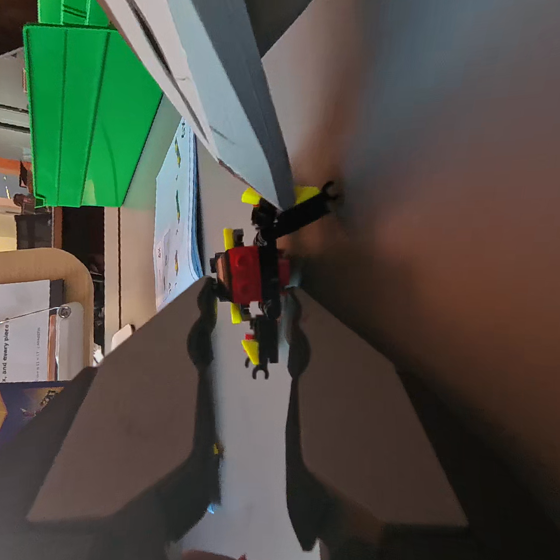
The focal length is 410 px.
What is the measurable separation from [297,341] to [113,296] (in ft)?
1.760

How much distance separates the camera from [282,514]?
15.3 cm

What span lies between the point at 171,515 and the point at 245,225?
15.0cm

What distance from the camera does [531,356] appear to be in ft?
0.270

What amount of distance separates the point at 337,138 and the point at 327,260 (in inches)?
1.58

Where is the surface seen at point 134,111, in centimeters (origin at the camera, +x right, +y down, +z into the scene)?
(-13.2, -14.6, 37.7)

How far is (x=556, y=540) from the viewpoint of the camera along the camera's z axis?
60 mm

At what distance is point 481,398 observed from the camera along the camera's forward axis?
8.9 cm

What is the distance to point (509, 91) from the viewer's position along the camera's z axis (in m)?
0.093

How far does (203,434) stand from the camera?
0.245 feet

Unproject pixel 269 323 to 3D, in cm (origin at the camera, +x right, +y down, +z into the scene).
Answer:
(-0.4, 1.5, 13.2)

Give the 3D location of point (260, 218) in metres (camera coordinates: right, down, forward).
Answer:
(-0.007, -0.018, 0.134)

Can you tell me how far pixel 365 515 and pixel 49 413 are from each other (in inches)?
2.45

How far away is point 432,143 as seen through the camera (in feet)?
0.359

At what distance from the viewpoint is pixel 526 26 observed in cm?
9.2

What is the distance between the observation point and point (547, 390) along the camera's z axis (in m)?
0.079
